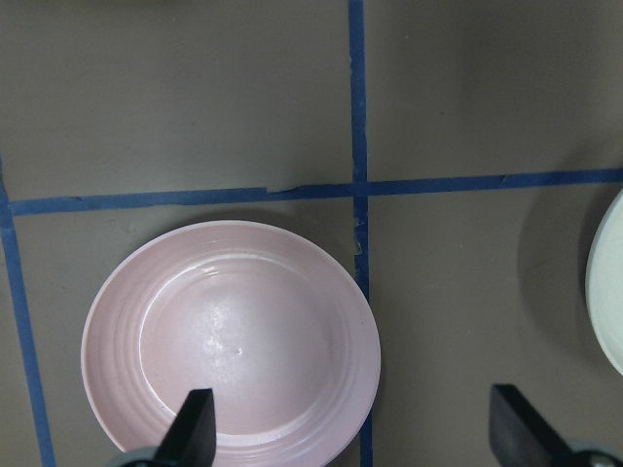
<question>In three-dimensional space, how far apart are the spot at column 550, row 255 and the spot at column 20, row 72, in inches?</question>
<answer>approximately 15.1 in</answer>
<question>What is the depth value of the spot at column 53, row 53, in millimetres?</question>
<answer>approximately 288 mm</answer>
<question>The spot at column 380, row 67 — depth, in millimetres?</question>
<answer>approximately 299 mm</answer>
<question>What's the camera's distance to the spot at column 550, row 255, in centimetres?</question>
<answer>approximately 33.0 cm</answer>
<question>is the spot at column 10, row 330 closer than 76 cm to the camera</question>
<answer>yes</answer>
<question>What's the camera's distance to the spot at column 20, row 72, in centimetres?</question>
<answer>approximately 28.9 cm</answer>
